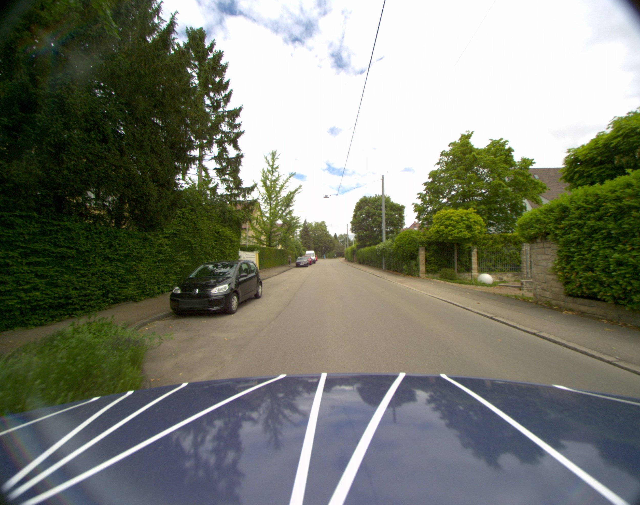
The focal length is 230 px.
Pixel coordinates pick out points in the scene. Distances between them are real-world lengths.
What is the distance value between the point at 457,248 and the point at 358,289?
8152mm

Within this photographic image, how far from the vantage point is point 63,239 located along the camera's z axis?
17.7 ft

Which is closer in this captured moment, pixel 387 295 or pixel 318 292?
pixel 387 295

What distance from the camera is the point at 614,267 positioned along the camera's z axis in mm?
4482

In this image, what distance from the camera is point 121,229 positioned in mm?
7560

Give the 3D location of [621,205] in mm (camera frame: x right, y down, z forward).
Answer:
(5819, -904, 4359)

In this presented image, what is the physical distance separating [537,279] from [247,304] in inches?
363

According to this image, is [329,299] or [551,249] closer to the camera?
[551,249]

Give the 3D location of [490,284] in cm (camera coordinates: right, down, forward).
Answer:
(1010, 187, 1345)

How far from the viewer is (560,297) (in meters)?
5.73

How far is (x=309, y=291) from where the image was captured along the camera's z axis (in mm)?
10849

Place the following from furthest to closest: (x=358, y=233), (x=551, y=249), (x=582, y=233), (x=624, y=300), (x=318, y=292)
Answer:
(x=358, y=233), (x=318, y=292), (x=551, y=249), (x=582, y=233), (x=624, y=300)

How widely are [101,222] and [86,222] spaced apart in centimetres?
33

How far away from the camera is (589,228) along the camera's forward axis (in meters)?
4.90

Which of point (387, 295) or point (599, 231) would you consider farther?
point (387, 295)

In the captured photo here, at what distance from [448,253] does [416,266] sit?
2251 millimetres

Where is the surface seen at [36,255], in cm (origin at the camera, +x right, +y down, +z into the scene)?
(-580, 6, 488)

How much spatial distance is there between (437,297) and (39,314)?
1095 cm

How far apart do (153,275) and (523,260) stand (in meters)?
19.7

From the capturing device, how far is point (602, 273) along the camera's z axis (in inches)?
185

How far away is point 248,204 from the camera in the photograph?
1633 cm

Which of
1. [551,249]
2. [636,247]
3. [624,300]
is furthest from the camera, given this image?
[551,249]

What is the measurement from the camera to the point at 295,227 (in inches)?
1195
